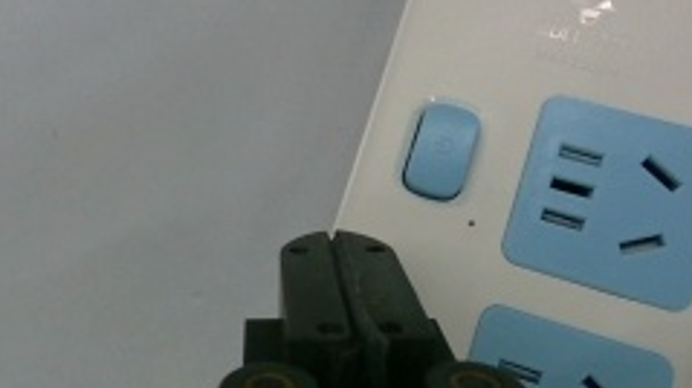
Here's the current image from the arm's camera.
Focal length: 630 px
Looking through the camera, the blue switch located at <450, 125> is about 12 centimetres away.
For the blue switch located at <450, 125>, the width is 1 centimetre.
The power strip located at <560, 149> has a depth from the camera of 12 centimetres.
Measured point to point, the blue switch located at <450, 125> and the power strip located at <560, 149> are 2 centimetres apart.
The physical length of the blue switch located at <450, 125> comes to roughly 2 centimetres.
